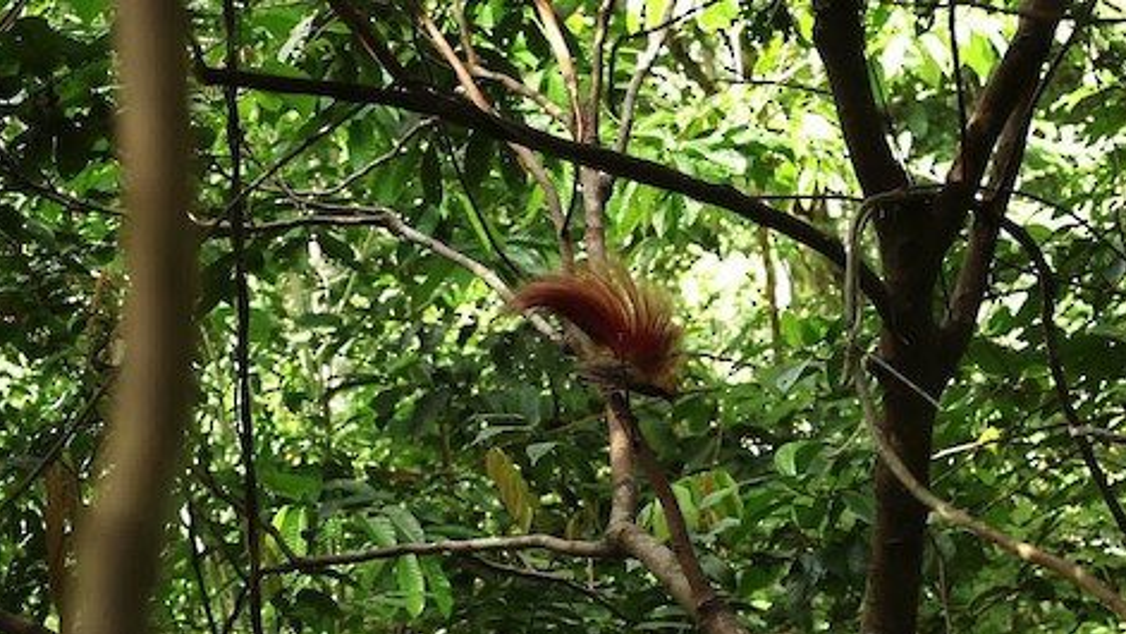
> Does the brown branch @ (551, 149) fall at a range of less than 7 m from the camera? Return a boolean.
True
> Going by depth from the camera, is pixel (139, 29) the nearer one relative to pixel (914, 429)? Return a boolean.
True
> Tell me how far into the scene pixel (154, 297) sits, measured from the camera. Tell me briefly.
2.28 m.
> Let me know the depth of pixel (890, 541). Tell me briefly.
Roughly 5.27 m from the viewpoint.
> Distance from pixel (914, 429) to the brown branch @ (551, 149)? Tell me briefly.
roughly 1.04 m
